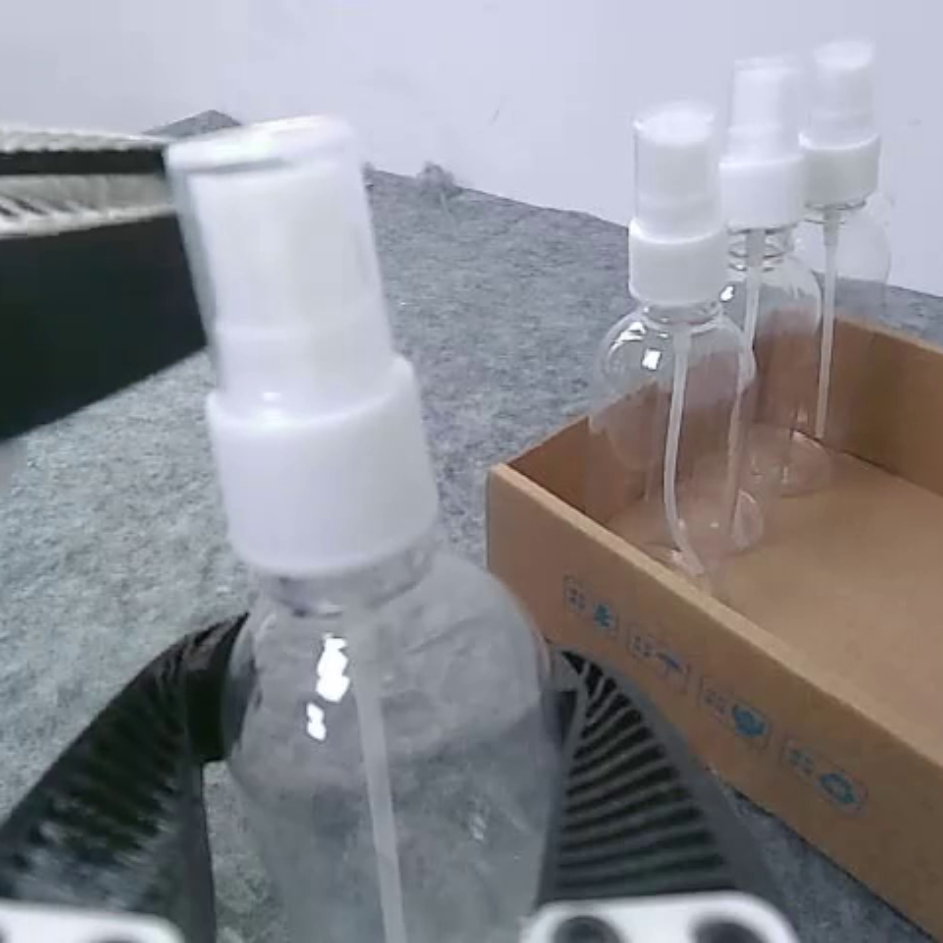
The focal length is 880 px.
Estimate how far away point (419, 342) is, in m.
0.44
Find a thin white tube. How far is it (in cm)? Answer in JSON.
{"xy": [830, 215], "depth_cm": 27.3}
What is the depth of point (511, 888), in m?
0.11
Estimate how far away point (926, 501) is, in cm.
31.2
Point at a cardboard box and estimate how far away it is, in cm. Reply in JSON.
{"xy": [879, 716], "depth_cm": 18.7}
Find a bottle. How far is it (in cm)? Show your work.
Location: (672, 384)
Edges: (600, 349), (747, 342)
Size in the image = √((747 - 600)² + (349 - 342)²) = 147 px
Real size ≈ 4.0 cm
Distance from the camera = focal length × real size / size in the image = 880 × 4.0 / 147 = 23.9 cm
